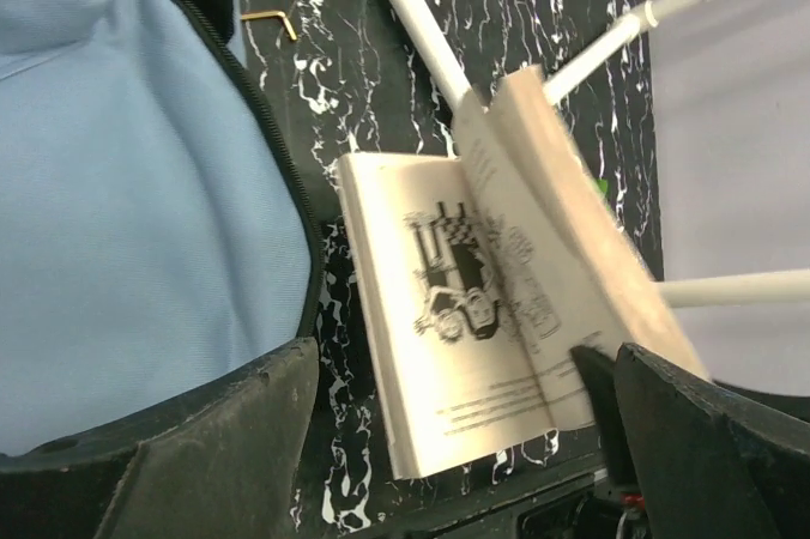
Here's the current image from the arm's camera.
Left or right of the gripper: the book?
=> right
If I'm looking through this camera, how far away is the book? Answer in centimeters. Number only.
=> 34.2
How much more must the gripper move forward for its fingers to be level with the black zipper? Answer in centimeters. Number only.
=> 14.3
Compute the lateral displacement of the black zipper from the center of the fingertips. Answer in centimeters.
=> left: 10.7
